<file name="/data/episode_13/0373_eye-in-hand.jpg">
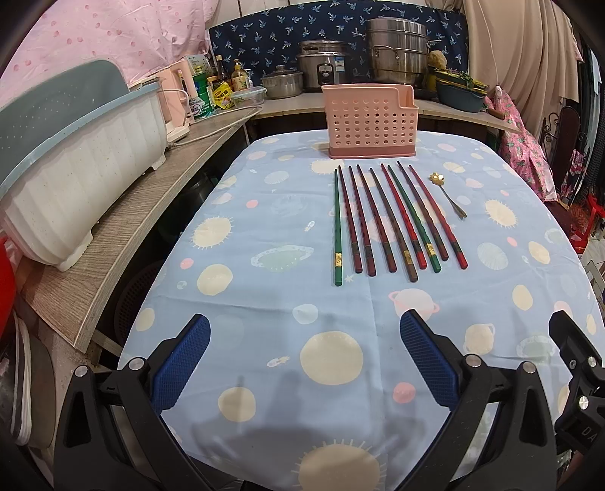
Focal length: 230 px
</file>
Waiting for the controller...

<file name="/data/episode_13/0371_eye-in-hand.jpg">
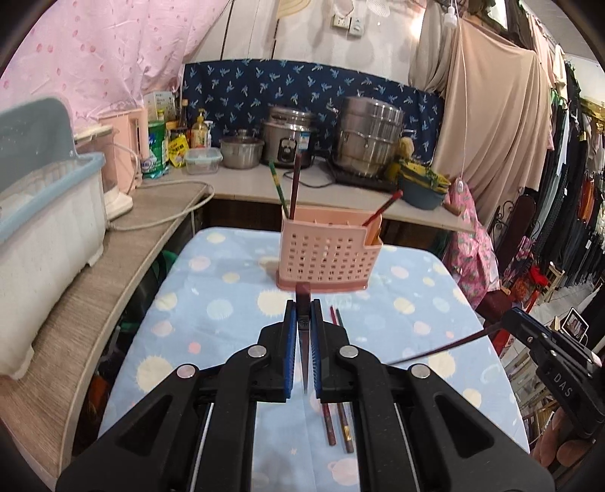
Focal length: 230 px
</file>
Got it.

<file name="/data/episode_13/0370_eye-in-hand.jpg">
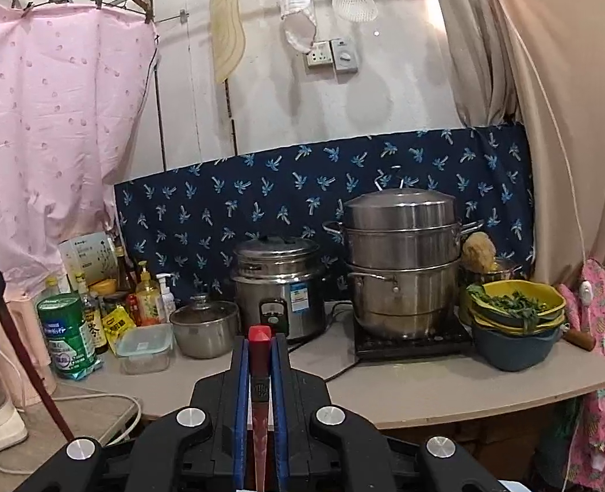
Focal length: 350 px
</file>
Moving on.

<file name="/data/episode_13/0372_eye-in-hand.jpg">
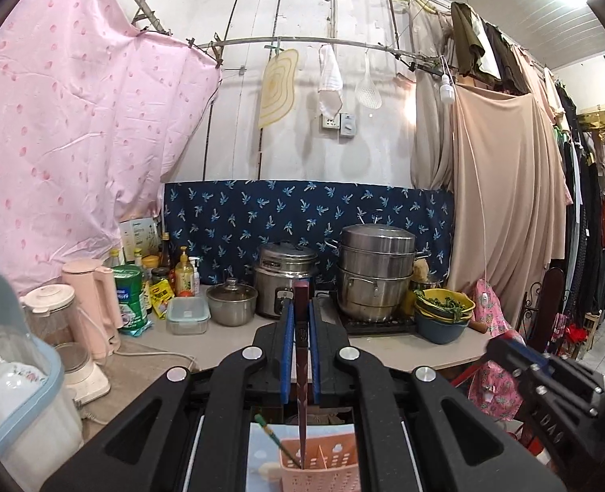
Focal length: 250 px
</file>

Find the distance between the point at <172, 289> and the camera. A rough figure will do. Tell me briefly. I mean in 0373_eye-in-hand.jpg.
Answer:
26 centimeters or so.
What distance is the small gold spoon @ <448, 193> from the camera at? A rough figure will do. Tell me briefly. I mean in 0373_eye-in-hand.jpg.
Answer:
32 centimeters, roughly.
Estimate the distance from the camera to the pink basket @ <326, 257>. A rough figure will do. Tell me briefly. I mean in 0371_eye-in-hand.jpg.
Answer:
Somewhere near 40 centimeters.
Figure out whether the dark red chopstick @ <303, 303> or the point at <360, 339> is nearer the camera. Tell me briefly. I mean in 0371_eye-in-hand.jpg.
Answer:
Looks like the dark red chopstick @ <303, 303>.
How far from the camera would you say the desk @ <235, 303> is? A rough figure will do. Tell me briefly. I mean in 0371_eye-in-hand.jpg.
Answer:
It's roughly 38 centimeters from the lens.
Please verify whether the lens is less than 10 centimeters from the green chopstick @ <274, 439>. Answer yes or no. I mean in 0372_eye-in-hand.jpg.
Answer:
No.
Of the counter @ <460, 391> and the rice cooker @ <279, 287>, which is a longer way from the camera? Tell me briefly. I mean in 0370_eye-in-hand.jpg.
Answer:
The rice cooker is farther.
